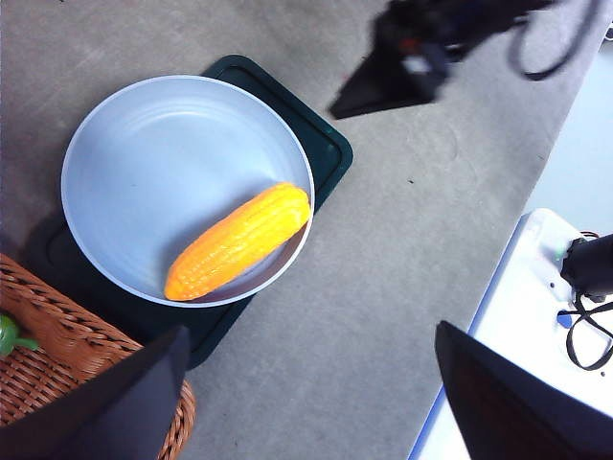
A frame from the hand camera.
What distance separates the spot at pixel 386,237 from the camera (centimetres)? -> The spot at pixel 386,237 appears at a camera distance of 44.1 centimetres.
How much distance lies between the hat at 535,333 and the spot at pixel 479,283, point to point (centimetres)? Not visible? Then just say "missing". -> missing
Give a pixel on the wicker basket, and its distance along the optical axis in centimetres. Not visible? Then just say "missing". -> 47,335, 29.9 centimetres
